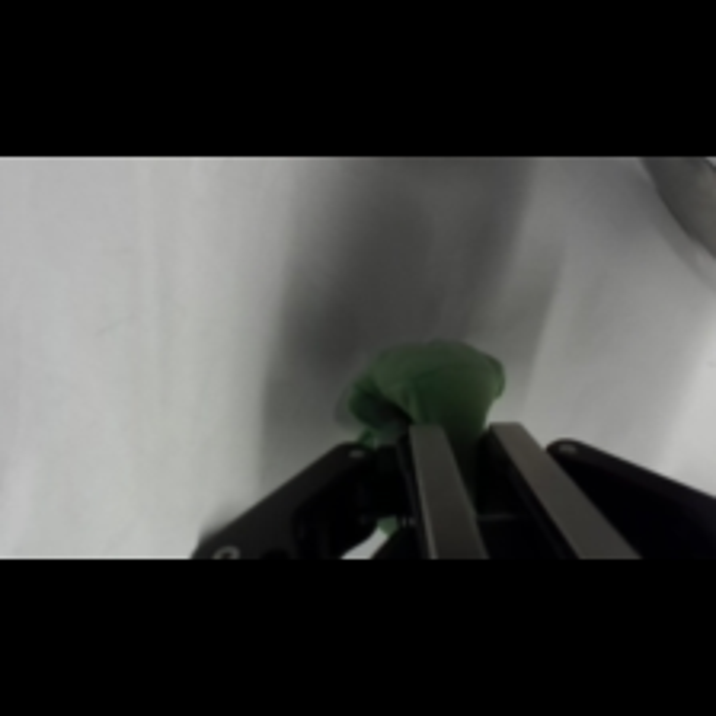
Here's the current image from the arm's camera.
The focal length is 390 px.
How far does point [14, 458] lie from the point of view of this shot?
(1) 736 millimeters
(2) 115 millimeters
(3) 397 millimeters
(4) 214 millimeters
4

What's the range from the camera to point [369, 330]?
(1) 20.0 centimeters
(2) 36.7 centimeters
1

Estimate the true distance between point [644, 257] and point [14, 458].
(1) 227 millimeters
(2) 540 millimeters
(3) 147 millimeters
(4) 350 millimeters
4

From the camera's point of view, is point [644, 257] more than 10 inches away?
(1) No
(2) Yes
1

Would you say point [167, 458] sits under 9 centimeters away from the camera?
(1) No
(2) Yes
1

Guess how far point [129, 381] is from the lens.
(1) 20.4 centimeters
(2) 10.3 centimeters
1

